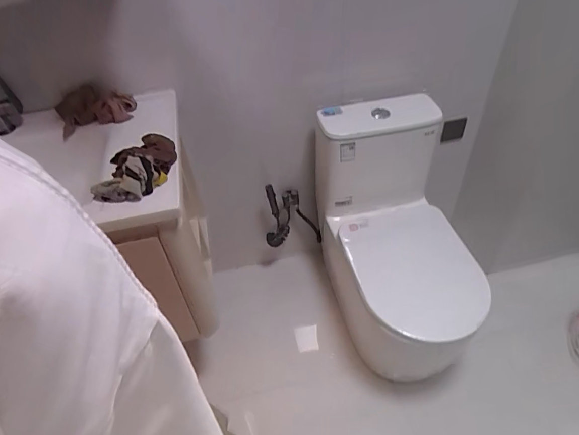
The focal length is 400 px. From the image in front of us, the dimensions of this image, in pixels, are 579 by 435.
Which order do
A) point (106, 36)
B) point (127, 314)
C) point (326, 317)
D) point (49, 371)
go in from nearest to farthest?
point (49, 371), point (127, 314), point (106, 36), point (326, 317)

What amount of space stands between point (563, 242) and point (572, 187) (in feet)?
0.755

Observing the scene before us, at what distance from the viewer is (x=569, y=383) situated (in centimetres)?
130.1

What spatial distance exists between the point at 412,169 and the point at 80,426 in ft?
4.509

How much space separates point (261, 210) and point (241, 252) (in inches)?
10.70

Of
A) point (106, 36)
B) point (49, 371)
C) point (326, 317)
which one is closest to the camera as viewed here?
point (49, 371)

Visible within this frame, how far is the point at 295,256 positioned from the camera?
165.2 centimetres

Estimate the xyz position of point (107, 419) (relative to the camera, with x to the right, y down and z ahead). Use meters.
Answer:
(-0.074, 0.082, 0.161)

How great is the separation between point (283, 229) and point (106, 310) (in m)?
1.448

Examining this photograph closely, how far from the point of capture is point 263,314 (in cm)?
176.6

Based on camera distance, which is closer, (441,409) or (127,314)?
(127,314)

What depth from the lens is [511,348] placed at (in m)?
1.386

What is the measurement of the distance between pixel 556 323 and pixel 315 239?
2.878 feet

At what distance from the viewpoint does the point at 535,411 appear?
4.302 feet

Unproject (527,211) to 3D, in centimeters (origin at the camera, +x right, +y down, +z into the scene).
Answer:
(99.4, -2.6, 166.1)

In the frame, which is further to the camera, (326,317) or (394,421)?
(326,317)

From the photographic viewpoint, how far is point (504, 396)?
1349 mm

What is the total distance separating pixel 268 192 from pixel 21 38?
0.818m

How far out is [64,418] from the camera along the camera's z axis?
5.56 inches

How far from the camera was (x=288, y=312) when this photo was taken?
5.716 ft

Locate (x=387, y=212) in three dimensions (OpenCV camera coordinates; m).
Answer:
(0.327, -0.018, 1.326)

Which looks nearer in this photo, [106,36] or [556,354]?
[106,36]

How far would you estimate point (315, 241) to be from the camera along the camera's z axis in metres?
1.581
